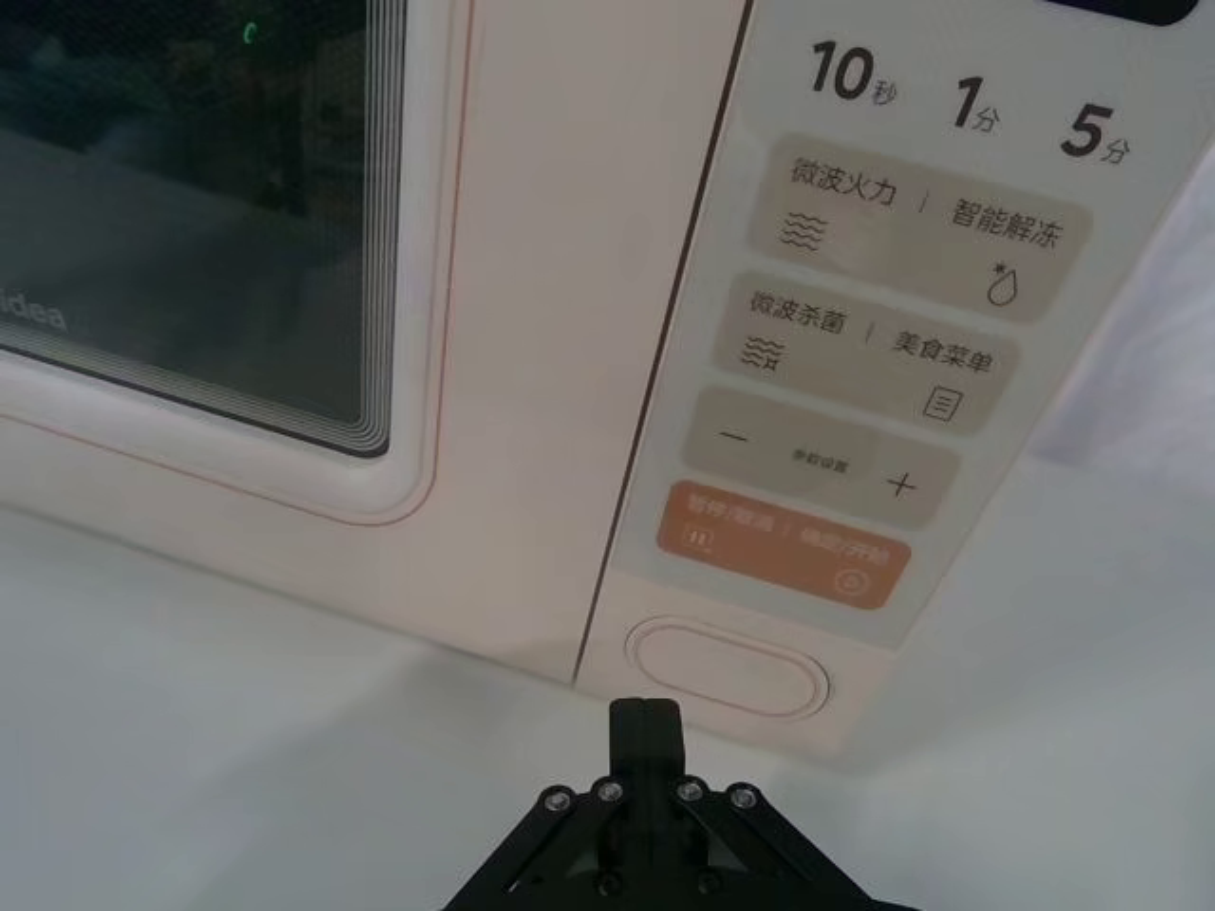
The physical length of the button near (x=697, y=659) comes to roughly 0.058 meters.
The depth at the button near (x=697, y=659) is 0.210 meters.
